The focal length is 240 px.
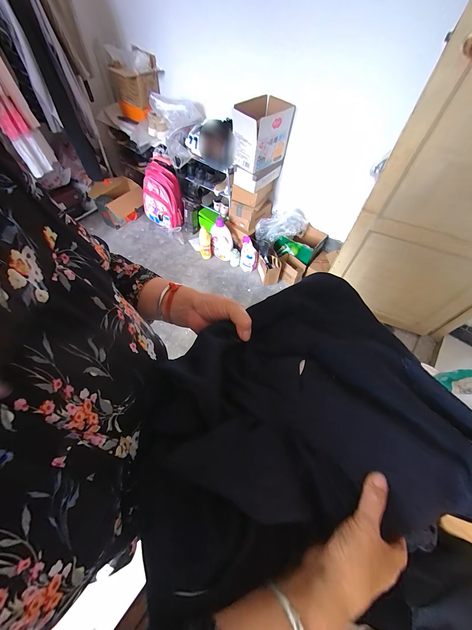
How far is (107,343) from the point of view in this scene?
0.220 meters

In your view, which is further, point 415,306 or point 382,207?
point 415,306

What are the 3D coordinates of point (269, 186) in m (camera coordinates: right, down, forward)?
(0.240, -0.913, 1.690)

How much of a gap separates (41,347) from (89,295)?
6.0 centimetres

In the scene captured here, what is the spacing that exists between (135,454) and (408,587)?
1.518ft

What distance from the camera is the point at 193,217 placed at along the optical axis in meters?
1.982

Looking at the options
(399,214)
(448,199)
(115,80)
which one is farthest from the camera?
(115,80)

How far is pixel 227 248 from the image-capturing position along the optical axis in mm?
1837

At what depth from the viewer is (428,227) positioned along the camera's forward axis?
3.679 ft

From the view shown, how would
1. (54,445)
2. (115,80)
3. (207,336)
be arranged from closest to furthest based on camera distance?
(54,445), (207,336), (115,80)

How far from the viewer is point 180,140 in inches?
64.42

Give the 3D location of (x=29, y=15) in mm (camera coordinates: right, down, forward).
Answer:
(-1047, -1519, 1210)

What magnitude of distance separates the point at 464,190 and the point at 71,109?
2.221 metres

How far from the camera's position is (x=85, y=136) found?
1714 mm

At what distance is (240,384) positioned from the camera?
0.276 metres

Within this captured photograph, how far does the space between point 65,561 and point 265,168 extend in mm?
1745

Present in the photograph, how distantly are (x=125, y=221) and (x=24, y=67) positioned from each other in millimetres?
974

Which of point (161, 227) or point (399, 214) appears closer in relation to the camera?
point (399, 214)

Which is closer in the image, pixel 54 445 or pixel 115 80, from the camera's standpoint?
pixel 54 445

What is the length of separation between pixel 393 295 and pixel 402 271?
16.8 centimetres

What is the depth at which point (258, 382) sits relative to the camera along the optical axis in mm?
278

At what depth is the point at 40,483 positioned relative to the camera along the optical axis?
0.164 m

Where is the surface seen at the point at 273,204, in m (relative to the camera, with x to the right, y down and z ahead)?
(0.306, -0.895, 1.927)
